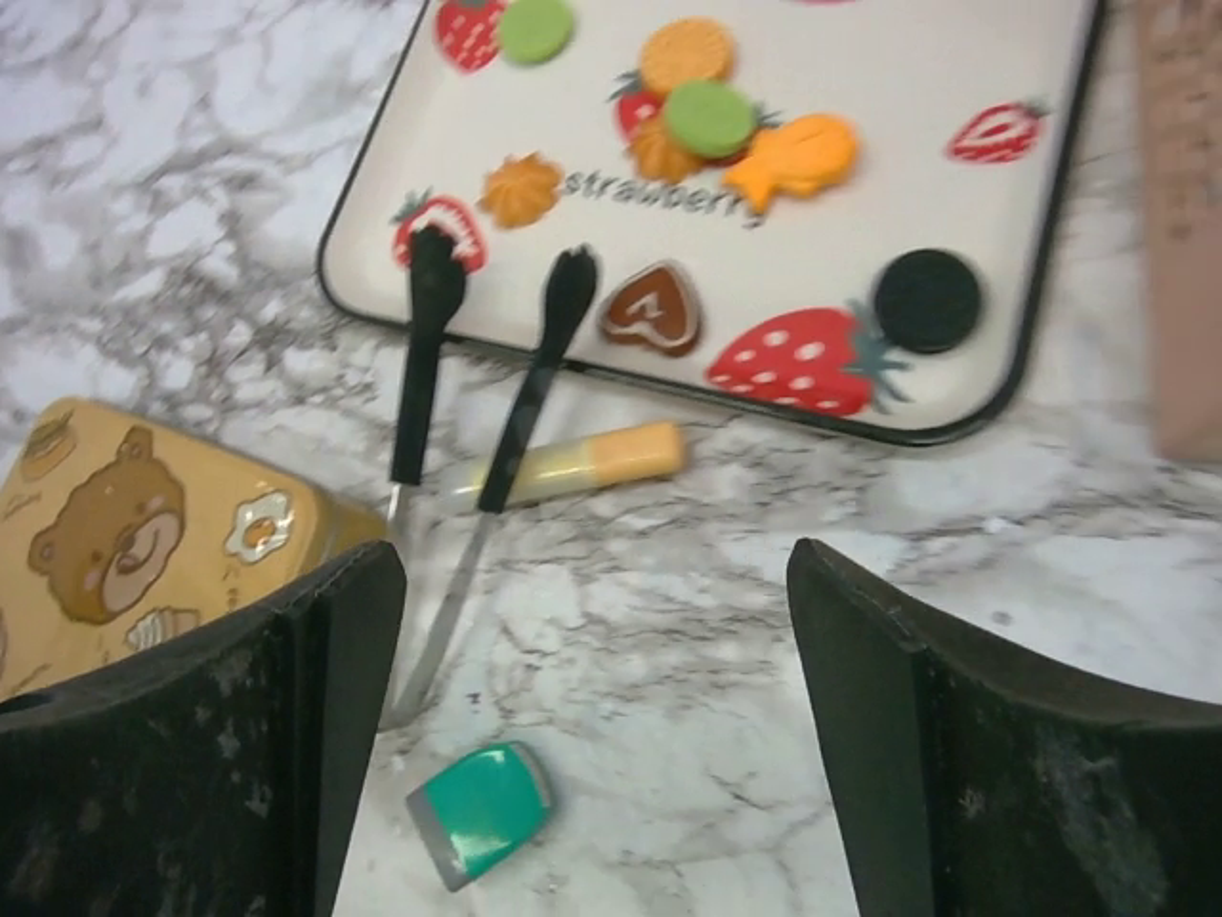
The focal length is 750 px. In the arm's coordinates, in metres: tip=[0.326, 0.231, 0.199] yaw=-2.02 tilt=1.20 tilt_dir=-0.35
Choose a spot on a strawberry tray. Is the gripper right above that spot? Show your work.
Strawberry tray: pixel (867, 306)
Spot straight below the gripper: (720, 640)
Gap right in the image: about 0.076 m
Gap up in the image: about 0.141 m
Image right, in the arm's axes = (cos(yaw), sin(yaw)) = (cos(-2.02), sin(-2.02)) = (-0.434, -0.901)
Image up, in the arm's axes = (-sin(yaw), cos(yaw)) = (0.901, -0.434)
Move = gap right * image right + gap up * image up = 0.076 * (-0.434, -0.901) + 0.141 * (0.901, -0.434) = (0.094, -0.130) m
New position = tip + move = (0.326, 0.231) + (0.094, -0.130) = (0.420, 0.101) m
Length of the move = sqrt(0.094^2 + (-0.130)^2) = 0.160 m
Lined up (within 0.02 m)? 0.160 >= 0.02, so no
